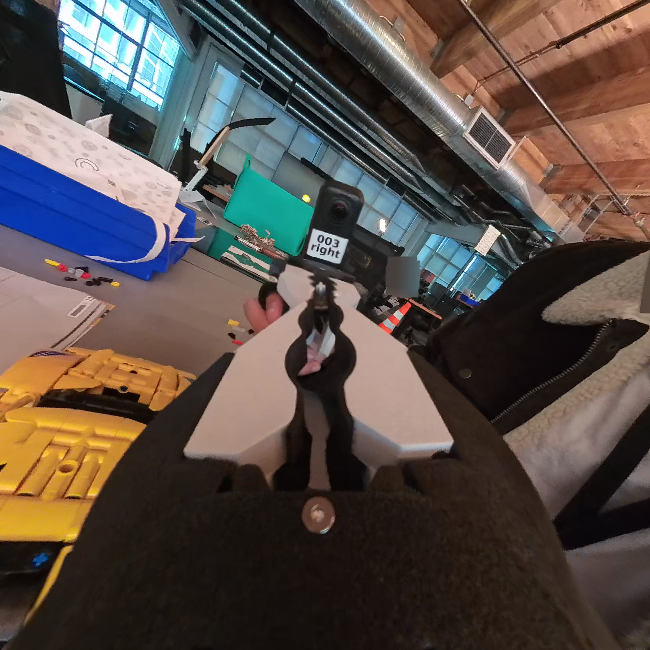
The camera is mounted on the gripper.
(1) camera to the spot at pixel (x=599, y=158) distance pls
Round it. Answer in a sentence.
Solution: The estimated depth of the spot at pixel (x=599, y=158) from the camera is 3.5 metres.
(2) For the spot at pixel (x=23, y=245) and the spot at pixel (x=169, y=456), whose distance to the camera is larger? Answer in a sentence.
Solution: In terms of distance to the camera, between the spot at pixel (x=23, y=245) and the spot at pixel (x=169, y=456) the larger belongs to the spot at pixel (x=23, y=245).
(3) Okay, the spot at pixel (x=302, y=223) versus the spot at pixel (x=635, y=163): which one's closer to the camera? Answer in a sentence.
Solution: Looking at the spot at pixel (x=302, y=223) and the spot at pixel (x=635, y=163), what sits nearer the lens is the spot at pixel (x=302, y=223).
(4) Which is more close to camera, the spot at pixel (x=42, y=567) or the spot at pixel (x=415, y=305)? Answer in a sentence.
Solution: Comparing the spot at pixel (x=42, y=567) with the spot at pixel (x=415, y=305), the nearer to the camera is the spot at pixel (x=42, y=567).
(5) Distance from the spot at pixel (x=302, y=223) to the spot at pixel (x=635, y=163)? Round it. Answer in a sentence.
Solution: The Euclidean distance from the spot at pixel (x=635, y=163) to the spot at pixel (x=302, y=223) measures 4.4 metres.
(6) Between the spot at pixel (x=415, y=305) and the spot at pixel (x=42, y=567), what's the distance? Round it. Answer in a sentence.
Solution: Going straight from the spot at pixel (x=415, y=305) to the spot at pixel (x=42, y=567) covers 3.8 metres.
